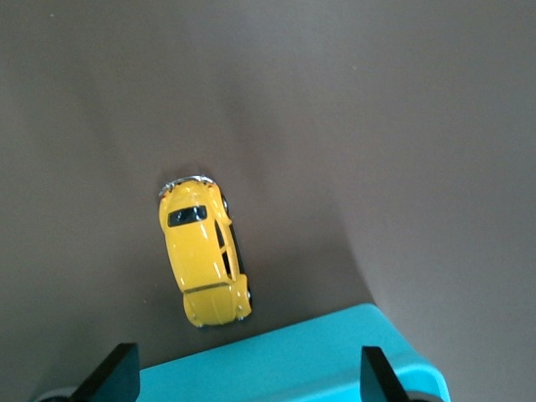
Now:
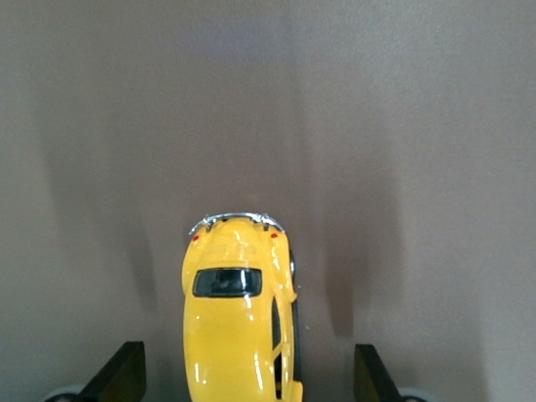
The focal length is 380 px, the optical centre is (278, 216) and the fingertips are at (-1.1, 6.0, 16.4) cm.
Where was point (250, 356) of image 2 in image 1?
[207, 254]
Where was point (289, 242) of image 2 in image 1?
[220, 189]
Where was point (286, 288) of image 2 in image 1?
[223, 216]
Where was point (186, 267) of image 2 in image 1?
[161, 211]
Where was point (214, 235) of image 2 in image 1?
[174, 192]
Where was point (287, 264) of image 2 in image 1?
[221, 202]
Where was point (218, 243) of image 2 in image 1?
[178, 196]
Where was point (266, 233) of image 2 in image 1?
[205, 186]
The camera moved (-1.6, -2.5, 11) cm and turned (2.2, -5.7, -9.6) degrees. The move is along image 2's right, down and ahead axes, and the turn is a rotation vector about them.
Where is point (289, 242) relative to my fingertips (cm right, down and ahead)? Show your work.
In image 1: (220, 189)
Lens distortion: small
Corrected for the turn = (220, 189) rotated by (-2.2, 5.7, 9.6) degrees = (262, 198)
Shift in y = 198 - 242 = -44 px
Pixels from centre = 198 - 216 = -18 px
Depth = (focal length * move down - pixels from centre * move ahead) / shift = (380 * (-2.5) - (-18) * 11) / (-44) = (-950 - (-198)) / (-44) = -752 / (-44) = 17.1 cm
Right of the camera = (x - centre x) * depth / focal length = (289 - 278) * 17.1 / 380 = 0.5 cm
Down from the camera = (y - centre y) * depth / focal length = (242 - 216) * 17.1 / 380 = 1.2 cm
From the fingertips = (right, down, depth) - fingertips = (0.5, 1.2, 17.1) - (-1.1, 6.0, 16.4) = (1.6, -4.8, 0.7) cm
Between the fingers? no
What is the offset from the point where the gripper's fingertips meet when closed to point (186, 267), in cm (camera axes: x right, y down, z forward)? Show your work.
In image 1: (161, 211)
Lens distortion: small
Corrected for the turn = (161, 211) rotated by (-2.2, 5.7, 9.6) degrees = (202, 210)
Shift in y = 210 - 267 = -57 px
Pixels from centre = 210 - 216 = -6 px
Depth = (focal length * move down - pixels from centre * move ahead) / shift = (380 * (-2.5) - (-6) * 11) / (-57) = (-950 - (-66)) / (-57) = -884 / (-57) = 15.5 cm
Right of the camera = (x - centre x) * depth / focal length = (186 - 278) * 15.5 / 380 = -3.8 cm
Down from the camera = (y - centre y) * depth / focal length = (267 - 216) * 15.5 / 380 = 2.1 cm
From the fingertips = (right, down, depth) - fingertips = (-3.8, 2.1, 15.5) - (-1.1, 6.0, 16.4) = (-2.7, -3.9, -0.9) cm
Between the fingers? no
